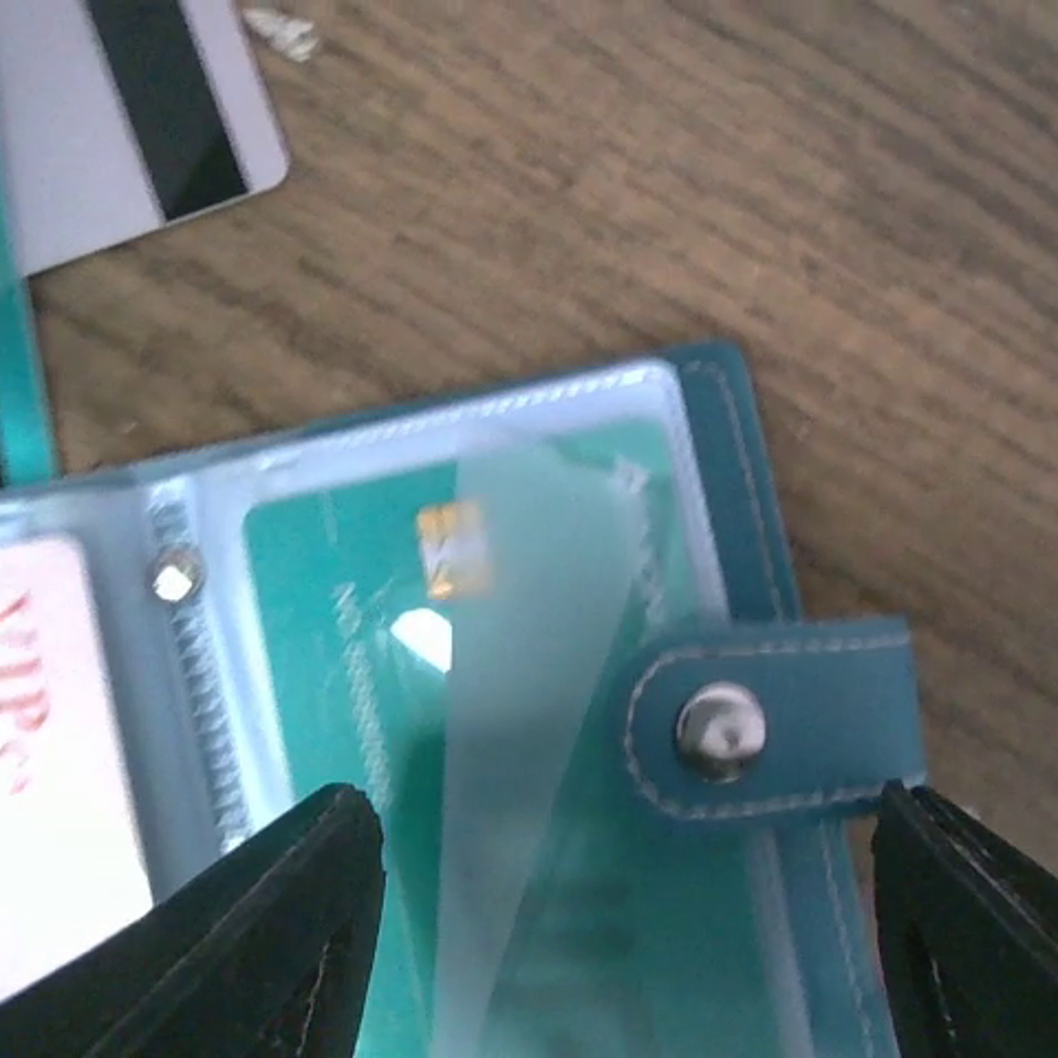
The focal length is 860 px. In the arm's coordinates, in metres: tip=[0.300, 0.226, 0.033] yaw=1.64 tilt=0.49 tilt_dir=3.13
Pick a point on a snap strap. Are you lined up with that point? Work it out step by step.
Snap strap: at (763, 717)
Going straight down, the gripper lands at: (629, 839)
Offset right in the image ≈ 0.014 m
Offset up in the image ≈ 0.014 m
Image right, in the arm's axes = (cos(yaw), sin(yaw)) = (cos(1.64), sin(1.64)) = (-0.069, 0.998)
Image up, in the arm's axes = (-sin(yaw), cos(yaw)) = (-0.998, -0.069)
Move = offset right * image right + offset up * image up = 0.014 * (-0.069, 0.998) + 0.014 * (-0.998, -0.069) = (-0.015, 0.013) m
New position = tip + move = (0.300, 0.226) + (-0.015, 0.013) = (0.285, 0.239) m
Distance to move = sqrt((-0.015)^2 + 0.013^2) = 0.01985 m
Lined up (within 0.02 m)? 0.01985 < 0.02, so yes
